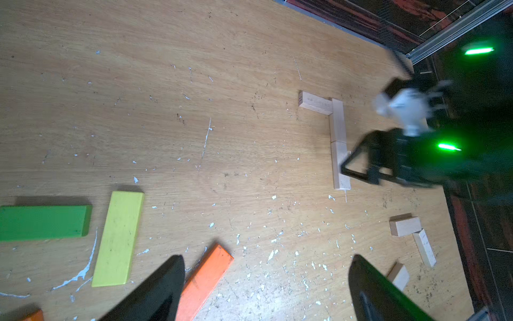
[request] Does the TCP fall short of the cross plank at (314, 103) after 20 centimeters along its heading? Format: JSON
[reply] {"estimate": true}
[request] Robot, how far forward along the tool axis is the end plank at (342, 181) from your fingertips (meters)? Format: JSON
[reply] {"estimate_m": 0.231}
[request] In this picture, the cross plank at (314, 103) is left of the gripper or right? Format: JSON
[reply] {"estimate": "right"}
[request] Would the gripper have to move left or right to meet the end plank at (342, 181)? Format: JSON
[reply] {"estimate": "right"}
